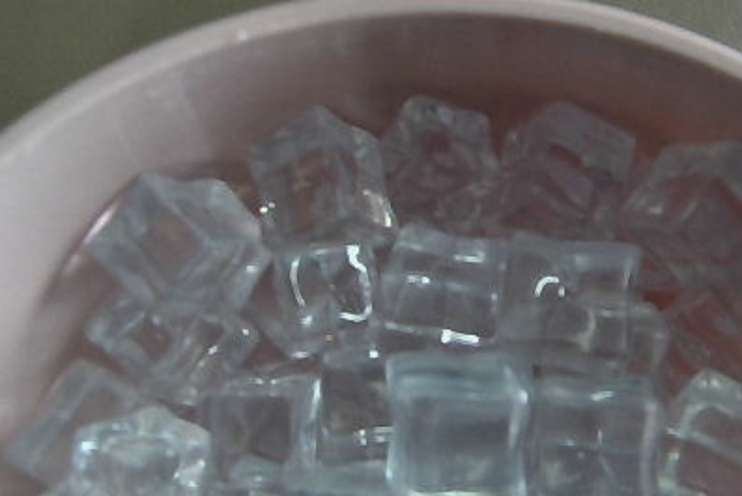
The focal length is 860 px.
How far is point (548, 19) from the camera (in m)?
0.119
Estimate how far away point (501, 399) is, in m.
0.158
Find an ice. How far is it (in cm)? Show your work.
Location: (460, 408)
Edges: (393, 439), (524, 439)
Apparent size = 524 - 393 = 131 px
Real size ≈ 2.4 cm
Distance from the camera = focal length · real size / apparent size = 860 · 2.4 / 131 = 15.8 cm
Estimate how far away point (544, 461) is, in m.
0.165
